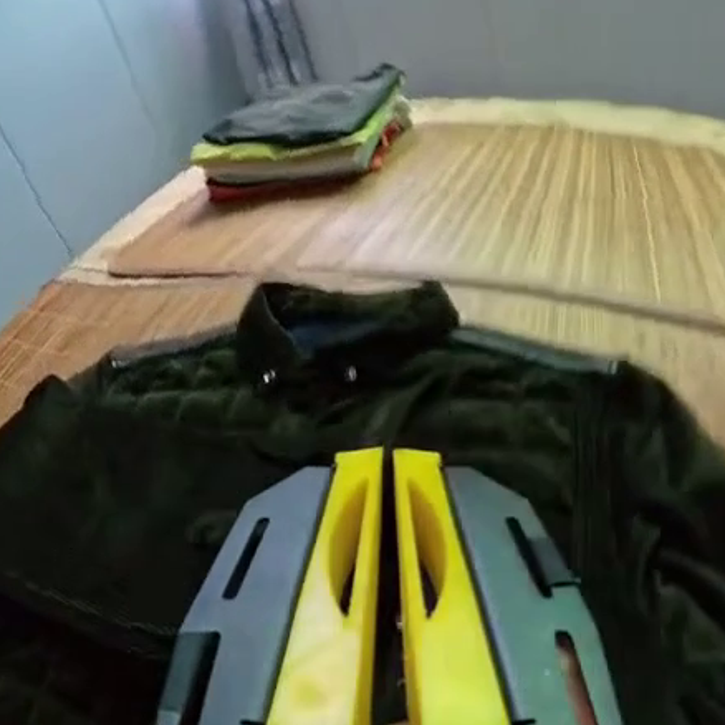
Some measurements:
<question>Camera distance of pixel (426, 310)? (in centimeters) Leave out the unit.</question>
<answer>35.2</answer>
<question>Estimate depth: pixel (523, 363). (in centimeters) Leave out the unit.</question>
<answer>31.2</answer>
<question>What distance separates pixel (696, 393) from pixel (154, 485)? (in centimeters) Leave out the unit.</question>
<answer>38.4</answer>
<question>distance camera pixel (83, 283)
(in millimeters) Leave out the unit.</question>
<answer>613</answer>
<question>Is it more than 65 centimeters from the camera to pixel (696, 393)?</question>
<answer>no</answer>
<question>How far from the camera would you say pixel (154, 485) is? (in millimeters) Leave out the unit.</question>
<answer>290</answer>
